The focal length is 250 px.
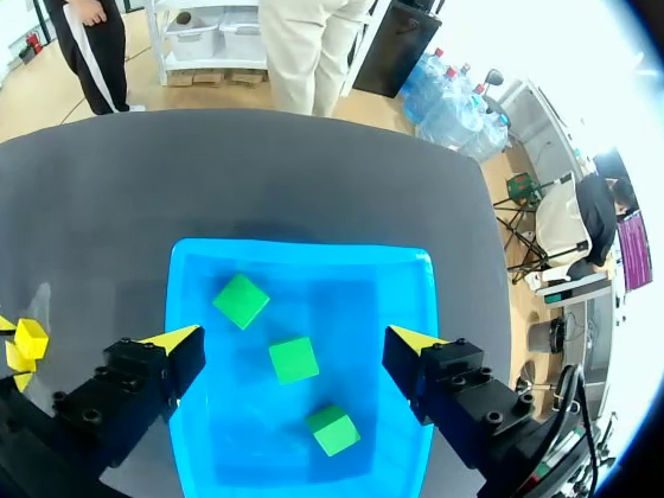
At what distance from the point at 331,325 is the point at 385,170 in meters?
0.177

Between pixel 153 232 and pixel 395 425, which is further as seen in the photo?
pixel 153 232

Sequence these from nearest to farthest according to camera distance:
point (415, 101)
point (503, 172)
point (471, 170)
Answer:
point (471, 170) → point (415, 101) → point (503, 172)

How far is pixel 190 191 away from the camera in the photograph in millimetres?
202

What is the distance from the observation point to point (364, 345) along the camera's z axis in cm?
20.7

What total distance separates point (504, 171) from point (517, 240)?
1.982 ft

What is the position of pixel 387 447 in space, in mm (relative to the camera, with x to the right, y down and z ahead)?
(54, 173, 165)

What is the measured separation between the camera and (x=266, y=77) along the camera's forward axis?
3.795 ft

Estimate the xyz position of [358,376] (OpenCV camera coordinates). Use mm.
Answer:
(26, 111, 198)

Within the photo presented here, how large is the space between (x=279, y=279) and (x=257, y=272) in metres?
0.025

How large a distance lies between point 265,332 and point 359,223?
13.3 cm

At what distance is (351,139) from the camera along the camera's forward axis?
0.268 metres

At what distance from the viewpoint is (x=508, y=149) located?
172.5 centimetres

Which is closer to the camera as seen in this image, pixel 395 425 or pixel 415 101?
pixel 395 425

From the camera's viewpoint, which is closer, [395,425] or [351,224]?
[395,425]

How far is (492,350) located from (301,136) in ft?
1.144

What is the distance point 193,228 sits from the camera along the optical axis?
0.195 metres

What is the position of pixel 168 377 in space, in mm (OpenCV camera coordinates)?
(-54, 45, 64)

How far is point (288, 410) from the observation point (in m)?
0.174

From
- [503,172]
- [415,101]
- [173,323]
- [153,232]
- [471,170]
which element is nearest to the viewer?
[173,323]

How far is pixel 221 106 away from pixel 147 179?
113.2 cm

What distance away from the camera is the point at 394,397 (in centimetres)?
17.5

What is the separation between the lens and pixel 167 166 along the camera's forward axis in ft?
0.657
